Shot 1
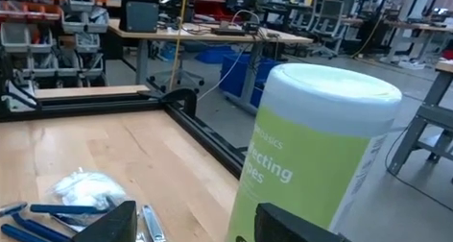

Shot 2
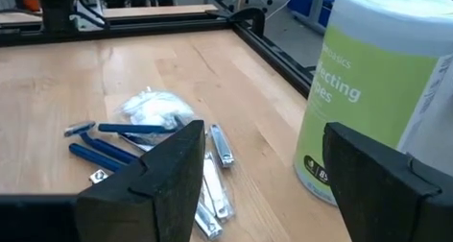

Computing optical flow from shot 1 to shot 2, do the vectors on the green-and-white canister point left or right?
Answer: right
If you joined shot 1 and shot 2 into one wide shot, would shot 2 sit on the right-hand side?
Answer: no
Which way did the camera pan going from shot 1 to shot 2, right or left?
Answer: left
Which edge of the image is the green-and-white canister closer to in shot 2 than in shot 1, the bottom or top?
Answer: top
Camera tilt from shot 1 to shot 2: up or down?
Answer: down
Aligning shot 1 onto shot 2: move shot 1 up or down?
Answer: up
